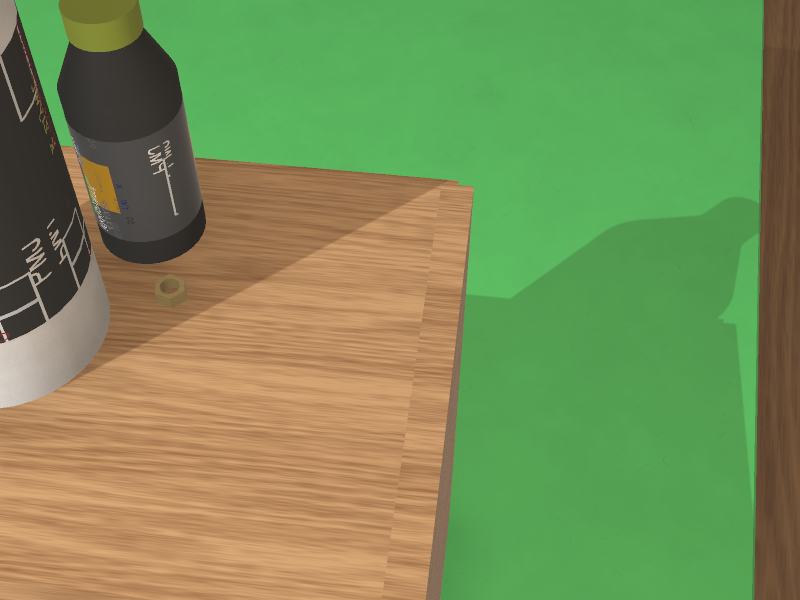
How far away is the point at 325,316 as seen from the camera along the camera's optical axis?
48.4cm

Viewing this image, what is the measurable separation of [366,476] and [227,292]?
0.375 feet

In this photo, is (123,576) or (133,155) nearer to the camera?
(123,576)

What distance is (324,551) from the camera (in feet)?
1.349

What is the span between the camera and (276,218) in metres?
0.522

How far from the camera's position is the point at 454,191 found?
53.3cm

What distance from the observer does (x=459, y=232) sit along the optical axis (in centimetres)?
51.5

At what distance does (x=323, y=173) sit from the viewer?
541mm

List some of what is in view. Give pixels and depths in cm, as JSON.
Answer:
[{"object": "bottle", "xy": [129, 132], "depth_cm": 44.3}]

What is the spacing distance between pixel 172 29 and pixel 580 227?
1.614 feet

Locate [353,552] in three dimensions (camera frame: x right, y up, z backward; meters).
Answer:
(-0.017, -0.095, -0.411)

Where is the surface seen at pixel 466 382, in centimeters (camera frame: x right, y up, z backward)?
(5.2, -6.5, -86.5)

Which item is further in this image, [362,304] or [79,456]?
[362,304]

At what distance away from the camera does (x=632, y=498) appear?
31.47 inches

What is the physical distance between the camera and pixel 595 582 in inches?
29.81

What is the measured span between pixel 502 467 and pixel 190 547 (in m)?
0.434

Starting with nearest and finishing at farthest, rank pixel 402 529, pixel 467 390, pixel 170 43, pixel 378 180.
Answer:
pixel 402 529, pixel 378 180, pixel 467 390, pixel 170 43

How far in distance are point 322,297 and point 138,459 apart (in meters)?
0.109
